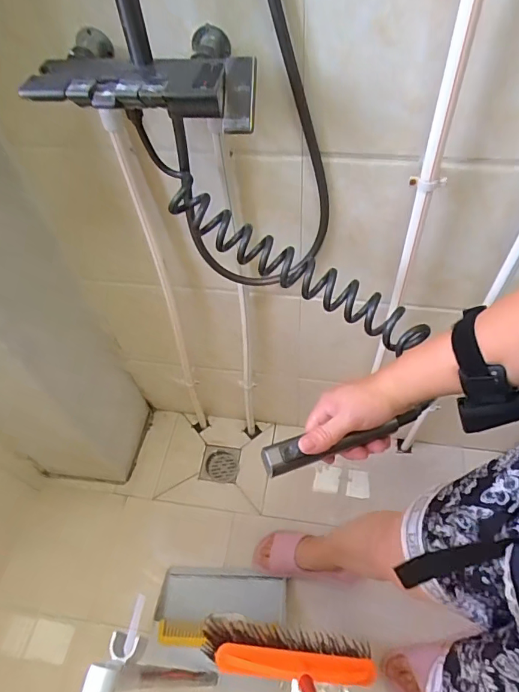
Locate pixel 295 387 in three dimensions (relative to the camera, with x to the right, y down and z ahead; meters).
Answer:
(0.091, 0.104, 1.179)

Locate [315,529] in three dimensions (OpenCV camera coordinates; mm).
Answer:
(144, 471, 1193)

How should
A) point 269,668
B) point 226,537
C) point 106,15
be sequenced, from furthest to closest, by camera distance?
1. point 226,537
2. point 269,668
3. point 106,15

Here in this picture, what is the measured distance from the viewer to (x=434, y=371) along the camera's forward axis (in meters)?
0.411

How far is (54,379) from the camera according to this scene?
3.031 feet

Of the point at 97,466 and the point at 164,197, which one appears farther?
the point at 97,466

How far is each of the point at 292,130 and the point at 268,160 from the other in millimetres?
62

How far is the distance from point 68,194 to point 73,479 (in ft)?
2.731

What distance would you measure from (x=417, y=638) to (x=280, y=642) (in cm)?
34.6

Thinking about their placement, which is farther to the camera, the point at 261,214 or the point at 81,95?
the point at 261,214

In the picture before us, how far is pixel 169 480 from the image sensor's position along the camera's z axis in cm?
130.2

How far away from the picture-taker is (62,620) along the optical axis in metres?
1.112

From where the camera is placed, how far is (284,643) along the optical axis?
92.6 cm

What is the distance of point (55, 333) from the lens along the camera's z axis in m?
0.876

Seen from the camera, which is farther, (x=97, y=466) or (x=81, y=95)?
(x=97, y=466)

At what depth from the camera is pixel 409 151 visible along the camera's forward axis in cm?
62.2

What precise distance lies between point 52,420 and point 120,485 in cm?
35.8

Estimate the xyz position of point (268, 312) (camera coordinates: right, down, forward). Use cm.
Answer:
(1.9, -7.1, 97.1)

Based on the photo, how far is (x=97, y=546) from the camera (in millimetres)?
1183

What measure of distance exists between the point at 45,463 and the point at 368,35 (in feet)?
3.982

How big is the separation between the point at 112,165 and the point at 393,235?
467mm

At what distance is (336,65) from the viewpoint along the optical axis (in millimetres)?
558

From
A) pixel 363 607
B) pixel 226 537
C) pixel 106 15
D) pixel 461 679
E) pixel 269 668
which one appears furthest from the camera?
pixel 226 537
